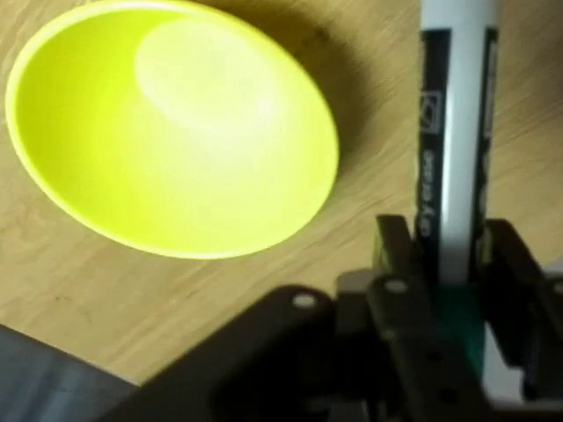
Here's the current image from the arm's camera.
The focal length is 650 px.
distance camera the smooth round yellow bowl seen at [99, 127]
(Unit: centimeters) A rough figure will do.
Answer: about 38 centimeters
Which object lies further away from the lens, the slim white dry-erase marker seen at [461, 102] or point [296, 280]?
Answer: point [296, 280]
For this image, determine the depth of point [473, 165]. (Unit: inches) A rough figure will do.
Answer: about 6 inches
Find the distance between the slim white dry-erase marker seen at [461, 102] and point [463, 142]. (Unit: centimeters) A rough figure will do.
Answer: about 1 centimeter
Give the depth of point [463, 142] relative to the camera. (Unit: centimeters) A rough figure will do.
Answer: about 14 centimeters
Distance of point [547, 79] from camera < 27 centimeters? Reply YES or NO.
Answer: NO
